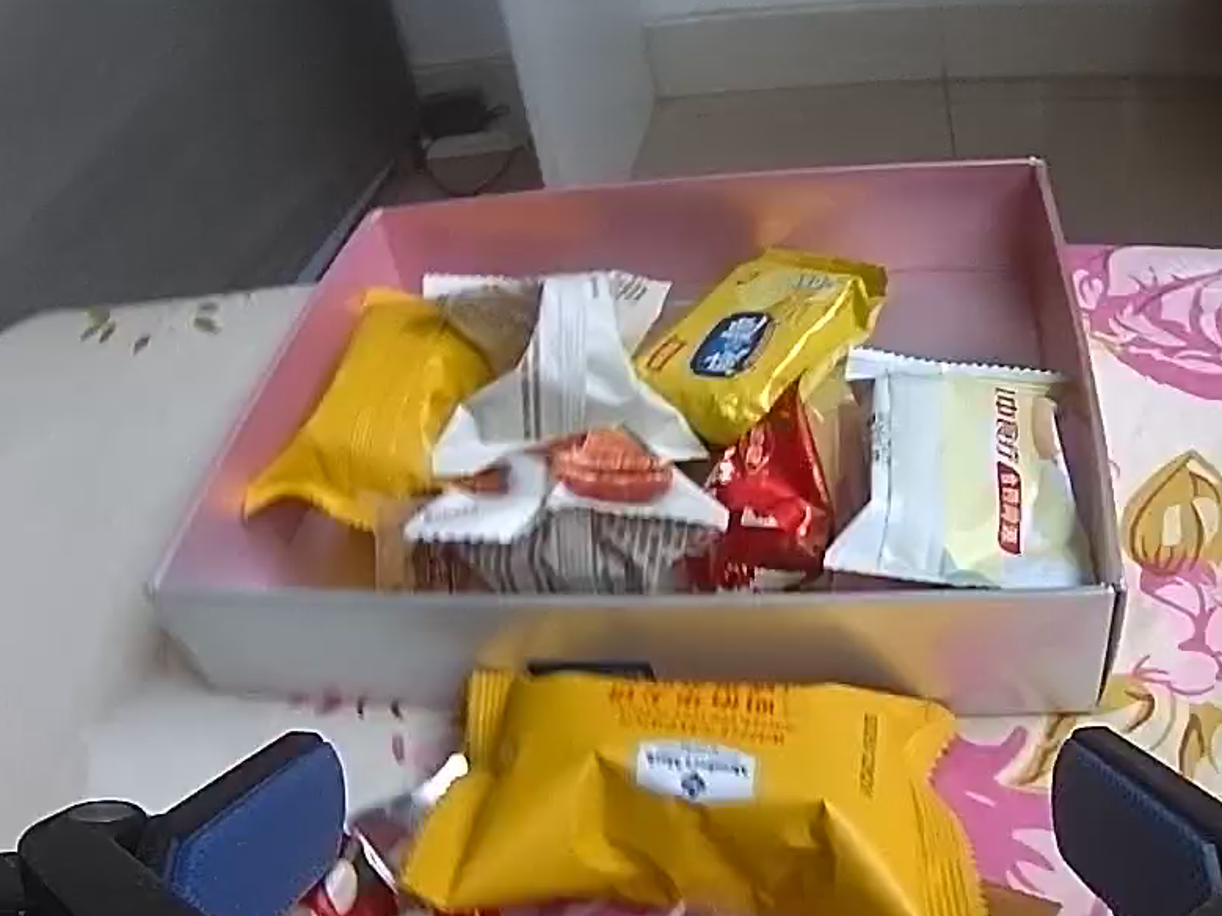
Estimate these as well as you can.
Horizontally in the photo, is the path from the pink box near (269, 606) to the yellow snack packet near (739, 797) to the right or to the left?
Right
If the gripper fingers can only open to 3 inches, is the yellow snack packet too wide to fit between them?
No
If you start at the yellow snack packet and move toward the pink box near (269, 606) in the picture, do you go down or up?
Up
